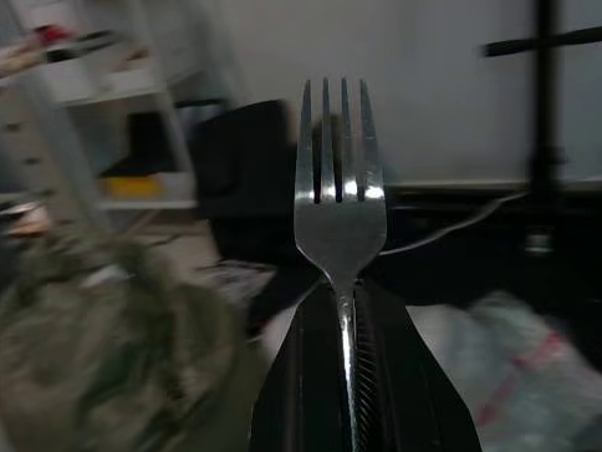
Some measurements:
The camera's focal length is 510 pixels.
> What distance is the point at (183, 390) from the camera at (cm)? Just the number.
76.9
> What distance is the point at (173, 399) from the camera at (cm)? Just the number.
76.6
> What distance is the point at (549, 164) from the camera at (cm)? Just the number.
120.7
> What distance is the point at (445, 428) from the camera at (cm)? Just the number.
6.9
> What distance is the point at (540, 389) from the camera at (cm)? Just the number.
88.0
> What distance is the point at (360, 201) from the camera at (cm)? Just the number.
12.0
